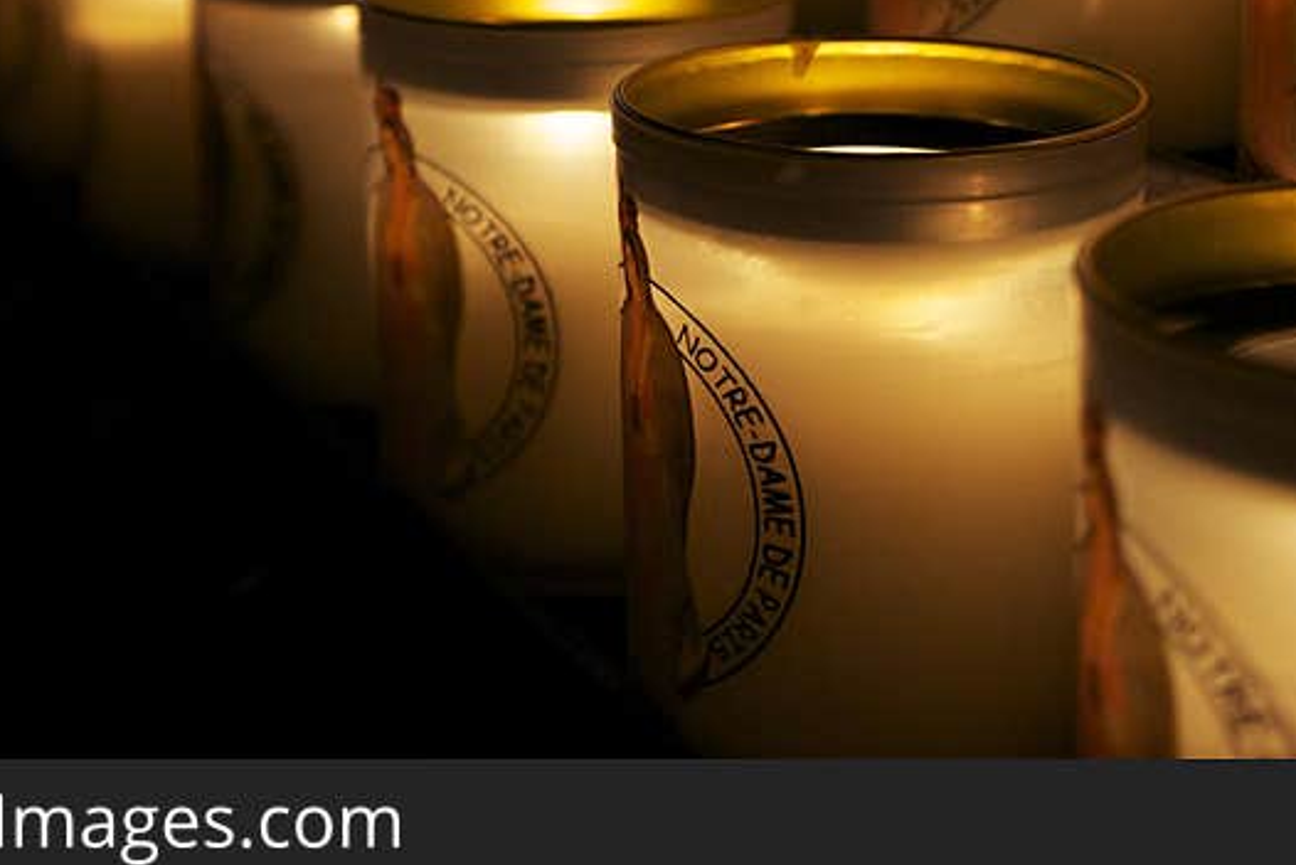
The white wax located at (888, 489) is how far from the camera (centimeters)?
37.4 cm.
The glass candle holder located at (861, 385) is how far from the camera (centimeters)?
37.1 cm.
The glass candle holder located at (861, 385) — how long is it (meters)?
0.077 m.
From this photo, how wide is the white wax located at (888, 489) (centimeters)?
5.5 cm.
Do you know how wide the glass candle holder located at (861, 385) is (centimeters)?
4.9 cm.
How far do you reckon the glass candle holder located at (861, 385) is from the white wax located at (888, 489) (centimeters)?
1.2 cm.
